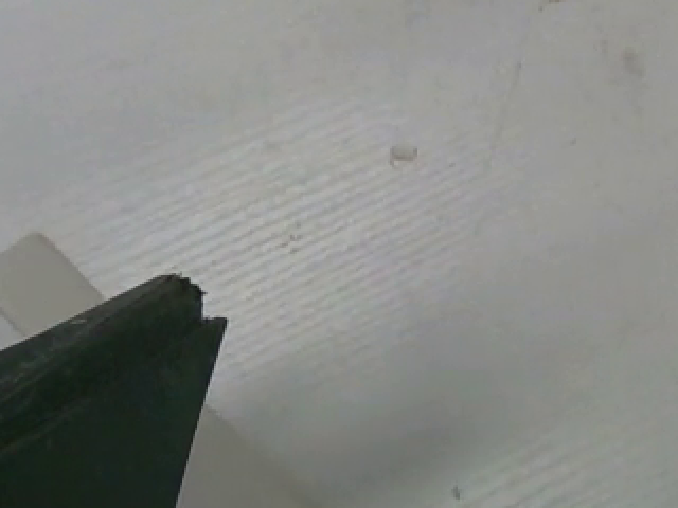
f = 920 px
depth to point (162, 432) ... 5.4 inches
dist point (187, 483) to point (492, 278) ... 4.0 inches
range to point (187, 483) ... 10.1 inches
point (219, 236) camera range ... 10.6 inches
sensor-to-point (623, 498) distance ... 10.3 inches
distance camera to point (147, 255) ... 10.6 inches
